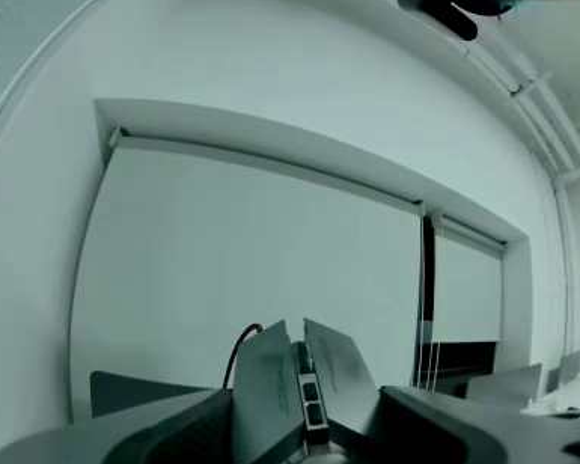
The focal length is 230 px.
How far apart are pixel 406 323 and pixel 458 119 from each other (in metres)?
1.200

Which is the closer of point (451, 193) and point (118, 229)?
point (118, 229)

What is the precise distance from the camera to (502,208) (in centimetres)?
96.9

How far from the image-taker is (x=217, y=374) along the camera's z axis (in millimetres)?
589

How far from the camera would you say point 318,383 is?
0.085 meters

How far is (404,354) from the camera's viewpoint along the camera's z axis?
74.3 centimetres

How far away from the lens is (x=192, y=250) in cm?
69.1

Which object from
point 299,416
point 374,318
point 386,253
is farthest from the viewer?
point 386,253

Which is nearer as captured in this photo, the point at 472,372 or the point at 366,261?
the point at 366,261

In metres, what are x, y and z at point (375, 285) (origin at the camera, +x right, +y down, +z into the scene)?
(0.326, 0.198, 0.801)

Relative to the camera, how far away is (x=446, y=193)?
896 millimetres

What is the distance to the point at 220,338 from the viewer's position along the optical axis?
24.71 inches

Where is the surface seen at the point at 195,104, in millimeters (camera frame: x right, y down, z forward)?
(-305, -417, 683)

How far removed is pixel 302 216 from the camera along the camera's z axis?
2.671 ft

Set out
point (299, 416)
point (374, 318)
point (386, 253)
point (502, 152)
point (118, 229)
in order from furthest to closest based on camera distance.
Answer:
point (502, 152) → point (386, 253) → point (374, 318) → point (118, 229) → point (299, 416)

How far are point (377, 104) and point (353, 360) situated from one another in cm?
106.6

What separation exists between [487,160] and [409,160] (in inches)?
28.74

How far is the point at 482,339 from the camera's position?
0.935 m

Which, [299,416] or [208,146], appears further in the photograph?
[208,146]

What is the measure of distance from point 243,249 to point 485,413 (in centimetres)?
71.9

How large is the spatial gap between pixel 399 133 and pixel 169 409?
3.505 ft

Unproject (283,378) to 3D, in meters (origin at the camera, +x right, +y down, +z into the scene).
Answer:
(-0.004, 0.067, 0.090)

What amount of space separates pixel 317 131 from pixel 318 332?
2.494 ft
